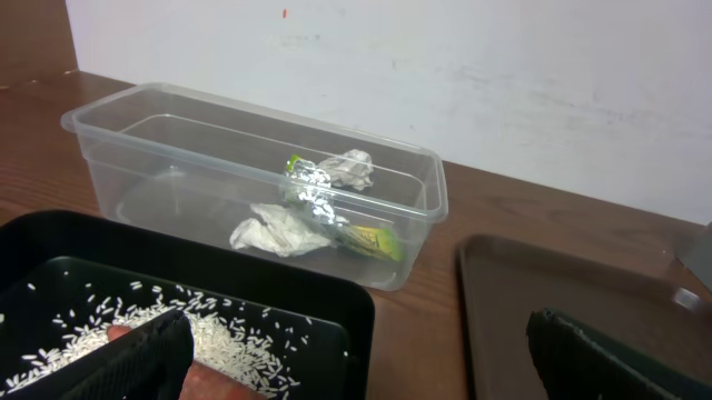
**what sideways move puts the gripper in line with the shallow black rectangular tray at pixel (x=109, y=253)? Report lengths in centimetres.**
20.2 centimetres left.

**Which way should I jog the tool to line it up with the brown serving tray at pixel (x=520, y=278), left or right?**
Right.

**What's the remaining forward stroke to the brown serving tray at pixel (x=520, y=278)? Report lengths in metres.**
0.246 metres.

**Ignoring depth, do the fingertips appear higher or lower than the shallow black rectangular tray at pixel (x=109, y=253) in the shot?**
Lower.

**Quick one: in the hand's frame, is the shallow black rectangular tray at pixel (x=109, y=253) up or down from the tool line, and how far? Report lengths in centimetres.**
9.5 centimetres down.

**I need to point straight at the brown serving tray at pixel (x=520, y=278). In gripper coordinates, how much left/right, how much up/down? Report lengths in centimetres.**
17.7 centimetres right and 17.8 centimetres down.

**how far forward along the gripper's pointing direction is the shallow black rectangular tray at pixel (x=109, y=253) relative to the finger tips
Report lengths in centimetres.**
17.1 centimetres.

